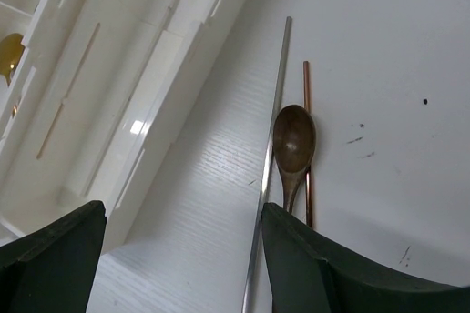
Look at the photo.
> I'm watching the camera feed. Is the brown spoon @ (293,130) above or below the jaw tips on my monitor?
Above
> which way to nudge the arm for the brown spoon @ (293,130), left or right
Right
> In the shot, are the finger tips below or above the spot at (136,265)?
Above
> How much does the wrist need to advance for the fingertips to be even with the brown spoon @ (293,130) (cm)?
10 cm
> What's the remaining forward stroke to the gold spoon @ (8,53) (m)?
0.23 m
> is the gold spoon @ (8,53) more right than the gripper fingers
No
